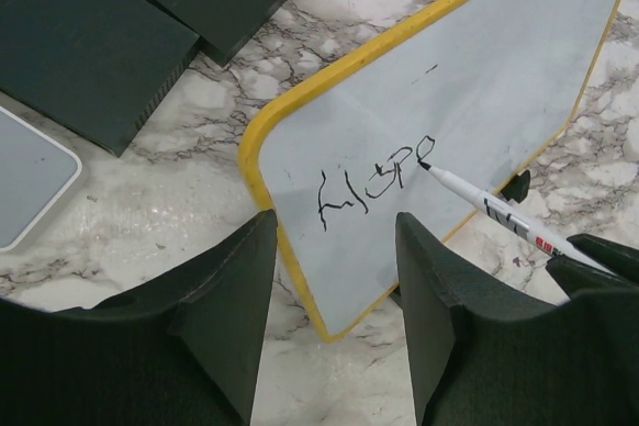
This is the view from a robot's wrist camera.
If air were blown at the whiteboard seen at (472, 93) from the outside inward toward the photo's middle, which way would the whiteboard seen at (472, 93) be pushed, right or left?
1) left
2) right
1
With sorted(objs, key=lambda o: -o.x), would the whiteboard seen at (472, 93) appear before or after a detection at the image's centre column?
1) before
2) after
1
